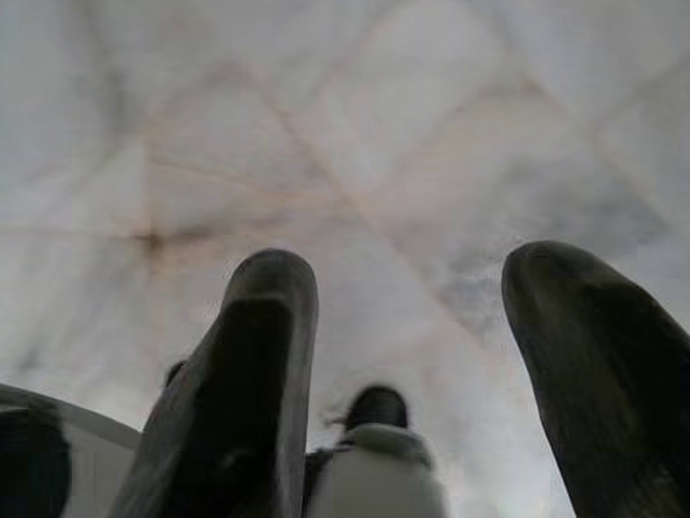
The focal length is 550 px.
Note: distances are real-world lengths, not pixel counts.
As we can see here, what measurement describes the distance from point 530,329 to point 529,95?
24.59 inches

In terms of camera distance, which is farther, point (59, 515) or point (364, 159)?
point (364, 159)

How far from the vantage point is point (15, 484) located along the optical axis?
0.297 meters

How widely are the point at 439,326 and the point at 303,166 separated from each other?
0.249m

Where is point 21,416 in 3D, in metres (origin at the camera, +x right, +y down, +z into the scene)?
(-0.188, 0.092, 0.315)

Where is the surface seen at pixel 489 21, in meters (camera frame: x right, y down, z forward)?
(0.175, -0.287, 0.661)

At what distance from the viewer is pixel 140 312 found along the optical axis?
0.665 m

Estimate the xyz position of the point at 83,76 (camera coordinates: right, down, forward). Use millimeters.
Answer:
(-373, -260, 770)

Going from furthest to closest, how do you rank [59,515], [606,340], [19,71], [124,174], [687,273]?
[19,71] → [124,174] → [687,273] → [59,515] → [606,340]

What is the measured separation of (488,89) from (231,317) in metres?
0.645

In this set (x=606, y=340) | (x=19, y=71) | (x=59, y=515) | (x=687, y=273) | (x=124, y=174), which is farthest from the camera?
(x=19, y=71)

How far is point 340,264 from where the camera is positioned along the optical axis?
0.651m

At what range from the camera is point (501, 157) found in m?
0.646

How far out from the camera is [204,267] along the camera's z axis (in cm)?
66.3

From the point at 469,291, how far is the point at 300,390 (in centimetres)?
58.2

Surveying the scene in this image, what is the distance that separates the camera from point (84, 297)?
67.9cm

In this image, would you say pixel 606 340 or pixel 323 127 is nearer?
pixel 606 340

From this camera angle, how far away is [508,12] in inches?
26.02

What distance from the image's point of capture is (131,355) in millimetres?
661

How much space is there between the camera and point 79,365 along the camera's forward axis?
2.191ft

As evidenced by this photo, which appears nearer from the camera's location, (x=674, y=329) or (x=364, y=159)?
(x=674, y=329)

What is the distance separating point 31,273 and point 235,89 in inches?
14.03

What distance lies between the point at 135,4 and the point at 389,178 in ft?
1.535
